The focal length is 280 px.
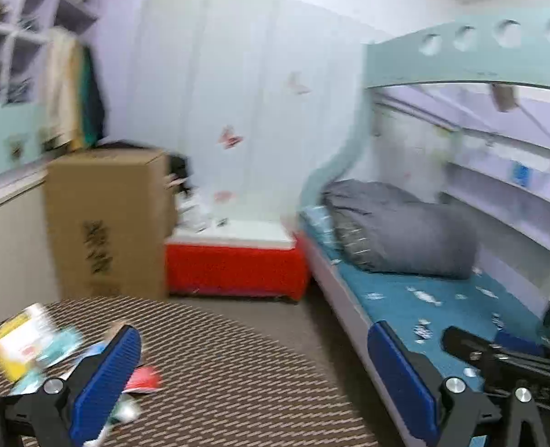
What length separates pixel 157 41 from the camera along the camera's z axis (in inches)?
49.02

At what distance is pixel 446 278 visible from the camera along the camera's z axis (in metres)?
1.31

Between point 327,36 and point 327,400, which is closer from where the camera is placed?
point 327,400

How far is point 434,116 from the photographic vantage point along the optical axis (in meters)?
1.70

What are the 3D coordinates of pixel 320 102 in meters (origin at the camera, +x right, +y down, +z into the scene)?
(0.284, -0.728, 1.574)

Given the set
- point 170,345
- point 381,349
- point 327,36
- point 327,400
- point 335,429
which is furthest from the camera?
point 327,36

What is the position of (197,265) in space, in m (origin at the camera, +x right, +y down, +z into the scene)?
(-0.398, 0.214, 1.392)

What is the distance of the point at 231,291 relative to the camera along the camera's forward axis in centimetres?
149.7

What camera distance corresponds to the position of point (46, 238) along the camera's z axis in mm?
827

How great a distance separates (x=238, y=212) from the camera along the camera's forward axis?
172.8 cm

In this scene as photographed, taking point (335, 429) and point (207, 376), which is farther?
point (207, 376)

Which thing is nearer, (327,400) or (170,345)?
(327,400)

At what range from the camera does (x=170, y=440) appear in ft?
0.64

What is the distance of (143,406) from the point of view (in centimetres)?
22.4

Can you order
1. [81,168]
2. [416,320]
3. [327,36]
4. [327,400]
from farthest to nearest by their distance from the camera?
[327,36]
[416,320]
[81,168]
[327,400]

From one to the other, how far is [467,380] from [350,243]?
78.4 cm

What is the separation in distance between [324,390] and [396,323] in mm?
723

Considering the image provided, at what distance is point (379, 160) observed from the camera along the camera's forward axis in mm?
1770

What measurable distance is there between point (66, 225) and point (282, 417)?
3.315 ft

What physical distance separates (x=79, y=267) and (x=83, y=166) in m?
0.41

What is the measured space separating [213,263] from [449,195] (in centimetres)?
179.1

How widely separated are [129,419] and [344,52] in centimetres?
188.4

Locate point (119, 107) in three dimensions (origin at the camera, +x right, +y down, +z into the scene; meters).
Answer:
(-0.838, -0.666, 1.284)
